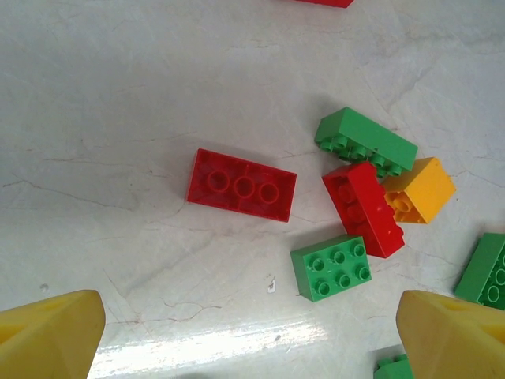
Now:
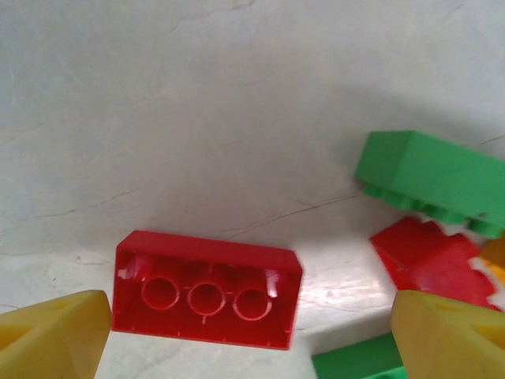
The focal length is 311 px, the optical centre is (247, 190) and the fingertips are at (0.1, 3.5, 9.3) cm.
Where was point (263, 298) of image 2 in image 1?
[275, 190]
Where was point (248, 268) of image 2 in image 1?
[267, 172]
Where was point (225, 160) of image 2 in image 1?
[248, 122]
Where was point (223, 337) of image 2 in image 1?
[253, 211]
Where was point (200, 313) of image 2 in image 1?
[240, 196]
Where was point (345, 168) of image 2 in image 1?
[309, 136]
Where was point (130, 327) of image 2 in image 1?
[198, 200]
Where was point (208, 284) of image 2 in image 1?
[246, 178]
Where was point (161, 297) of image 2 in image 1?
[217, 185]
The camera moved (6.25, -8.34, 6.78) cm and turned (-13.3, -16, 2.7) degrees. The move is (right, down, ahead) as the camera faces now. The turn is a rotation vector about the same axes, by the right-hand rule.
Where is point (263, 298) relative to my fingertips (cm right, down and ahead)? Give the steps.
Match in image 1: (275, 190)
Lens distortion: small
With the camera's turn undone = (275, 190) rotated by (13.3, 16, -2.7) degrees = (368, 110)
Disparity in y = 110 − 298 = -188 px
Pixels from centre = 110 − 190 = -80 px
Depth = (focal length × move down − pixels from centre × move ahead) / disparity = (311 × (-8.34) − (-80) × 6.78) / (-188) = (-2593.74 − (-542.4)) / (-188) = -2051.34 / (-188) = 10.9 cm
Right of the camera = (x − centre x) × depth / focal length = (263 − 247) × 10.9 / 311 = 0.6 cm
Down from the camera = (y − centre y) × depth / focal length = (298 − 190) × 10.9 / 311 = 3.8 cm
Offset = (right, down, depth) − fingertips = (0.6, 3.8, 10.9) − (0.1, 3.5, 9.3) = (0.5, 0.3, 1.6) cm
Would the fingertips close on that exact spot? maybe
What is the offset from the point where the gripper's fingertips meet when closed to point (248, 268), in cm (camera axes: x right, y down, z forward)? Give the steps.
Match in image 1: (267, 172)
Lens distortion: small
With the camera's turn undone = (267, 172) rotated by (13.3, 16, -2.7) degrees = (359, 90)
Disparity in y = 90 − 268 = -178 px
Pixels from centre = 90 − 190 = -100 px
Depth = (focal length × move down − pixels from centre × move ahead) / disparity = (311 × (-8.34) − (-100) × 6.78) / (-178) = (-2593.74 − (-678)) / (-178) = -1915.74 / (-178) = 10.8 cm
Right of the camera = (x − centre x) × depth / focal length = (248 − 247) × 10.8 / 311 = 0.0 cm
Down from the camera = (y − centre y) × depth / focal length = (268 − 190) × 10.8 / 311 = 2.7 cm
Offset = (right, down, depth) − fingertips = (0.0, 2.7, 10.8) − (0.1, 3.5, 9.3) = (-0.1, -0.8, 1.5) cm
Would the fingertips close on that exact spot? no
